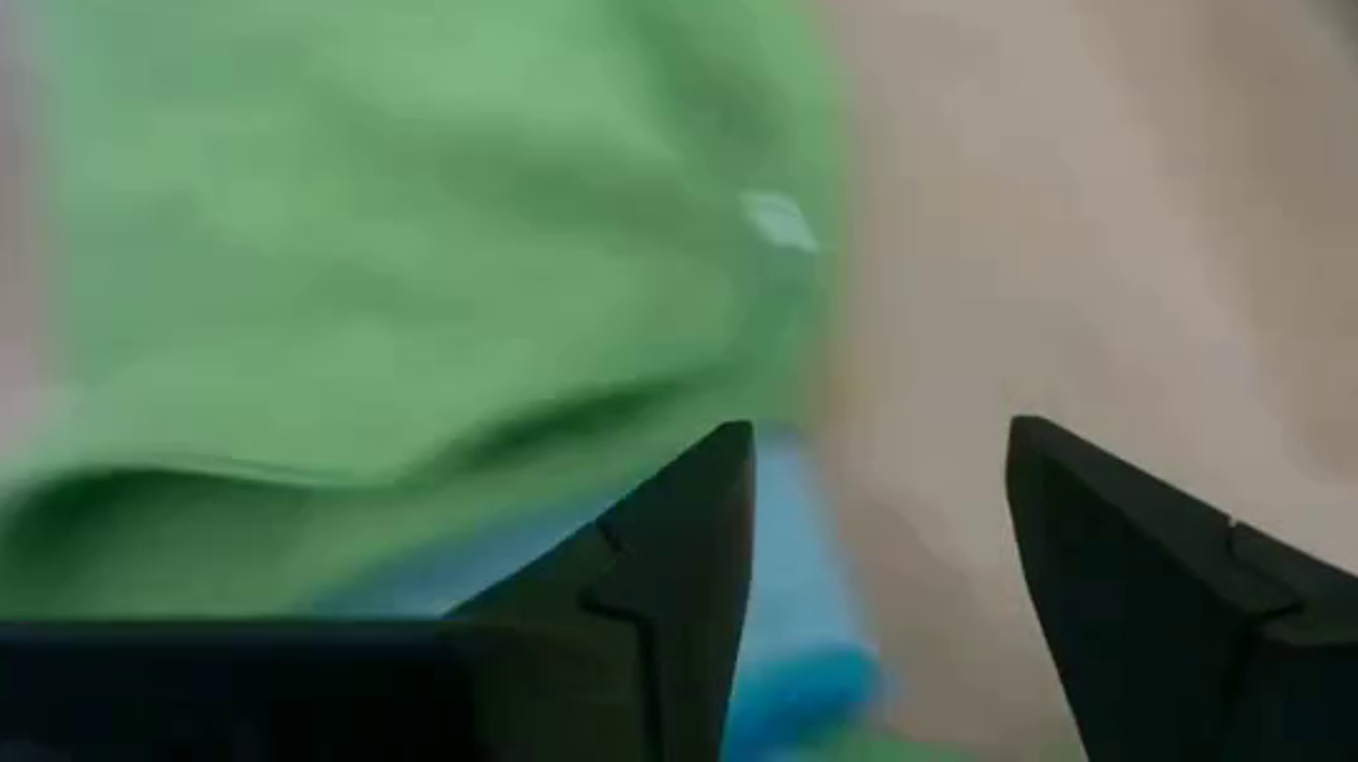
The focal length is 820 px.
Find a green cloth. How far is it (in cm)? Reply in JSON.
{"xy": [435, 92], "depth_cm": 21.9}
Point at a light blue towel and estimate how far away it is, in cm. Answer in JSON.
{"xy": [806, 664], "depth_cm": 14.2}
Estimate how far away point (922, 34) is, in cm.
21.6
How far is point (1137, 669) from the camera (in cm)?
7.3
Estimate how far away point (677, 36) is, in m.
0.221
